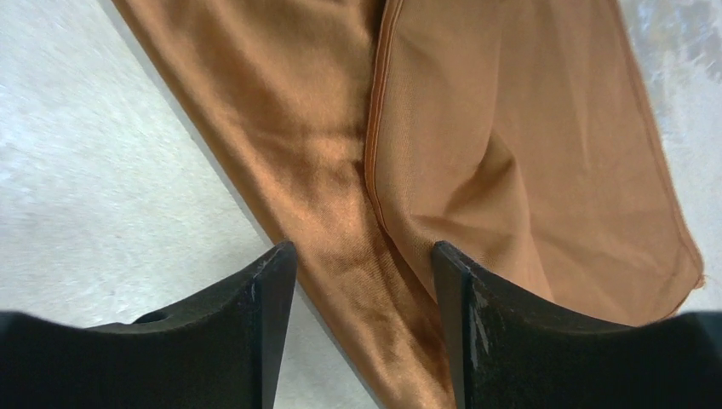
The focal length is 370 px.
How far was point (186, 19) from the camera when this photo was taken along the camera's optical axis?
0.145 m

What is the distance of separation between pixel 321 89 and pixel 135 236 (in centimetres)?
9.9

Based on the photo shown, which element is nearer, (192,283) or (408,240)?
(192,283)

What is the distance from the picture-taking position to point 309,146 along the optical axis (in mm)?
165

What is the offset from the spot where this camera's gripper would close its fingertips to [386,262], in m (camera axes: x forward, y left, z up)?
(0.031, -0.010, -0.010)

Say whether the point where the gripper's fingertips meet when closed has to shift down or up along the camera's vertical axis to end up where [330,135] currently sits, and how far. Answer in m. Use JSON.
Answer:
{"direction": "up", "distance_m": 0.050}

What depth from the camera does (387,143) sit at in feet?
0.566

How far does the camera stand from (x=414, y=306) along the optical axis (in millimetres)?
185

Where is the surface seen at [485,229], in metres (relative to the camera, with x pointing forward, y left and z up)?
(0.194, -0.062, -0.010)

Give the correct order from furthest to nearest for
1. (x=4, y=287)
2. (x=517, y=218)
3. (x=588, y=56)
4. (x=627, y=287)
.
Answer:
(x=627, y=287)
(x=588, y=56)
(x=517, y=218)
(x=4, y=287)

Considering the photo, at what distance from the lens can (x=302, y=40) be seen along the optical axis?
16.2 cm

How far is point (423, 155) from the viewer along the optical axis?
181mm

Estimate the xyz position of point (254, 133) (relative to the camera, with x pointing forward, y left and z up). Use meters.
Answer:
(0.157, 0.048, 0.033)

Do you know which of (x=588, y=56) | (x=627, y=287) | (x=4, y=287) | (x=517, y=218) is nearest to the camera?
(x=4, y=287)

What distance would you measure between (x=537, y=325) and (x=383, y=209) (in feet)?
0.377

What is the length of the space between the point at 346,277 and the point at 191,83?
106 mm

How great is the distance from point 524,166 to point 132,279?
19.9 centimetres

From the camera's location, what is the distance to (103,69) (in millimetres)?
140

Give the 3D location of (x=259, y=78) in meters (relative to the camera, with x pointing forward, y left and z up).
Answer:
(0.156, 0.046, 0.056)

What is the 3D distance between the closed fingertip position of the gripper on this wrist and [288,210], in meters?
0.039

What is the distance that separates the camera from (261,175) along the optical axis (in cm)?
16.0

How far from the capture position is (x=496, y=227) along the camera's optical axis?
19.6 cm

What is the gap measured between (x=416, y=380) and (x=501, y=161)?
0.401 feet

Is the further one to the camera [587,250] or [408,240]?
[587,250]

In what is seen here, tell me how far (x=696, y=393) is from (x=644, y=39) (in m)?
0.279

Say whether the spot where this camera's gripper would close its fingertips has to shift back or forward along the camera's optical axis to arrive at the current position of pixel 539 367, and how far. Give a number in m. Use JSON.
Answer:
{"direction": "back", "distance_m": 0.093}

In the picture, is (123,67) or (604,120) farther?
(604,120)
